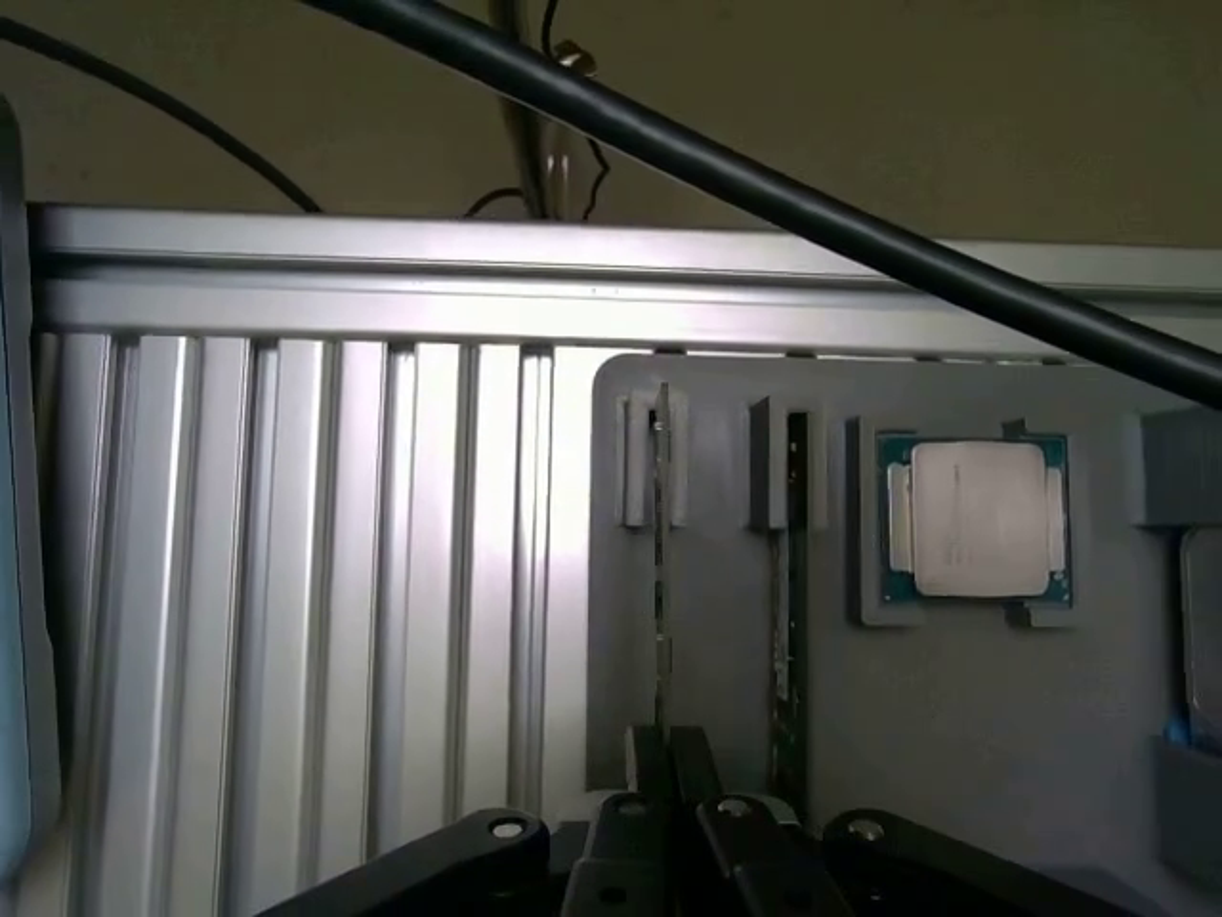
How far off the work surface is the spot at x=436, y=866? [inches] 5.0
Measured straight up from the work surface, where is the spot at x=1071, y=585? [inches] 0.8
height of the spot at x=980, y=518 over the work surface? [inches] 0.9
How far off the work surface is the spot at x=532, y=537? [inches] 0.0
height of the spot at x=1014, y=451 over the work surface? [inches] 0.9
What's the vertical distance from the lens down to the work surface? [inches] 8.7
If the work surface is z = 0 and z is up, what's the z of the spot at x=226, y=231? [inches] 0.0
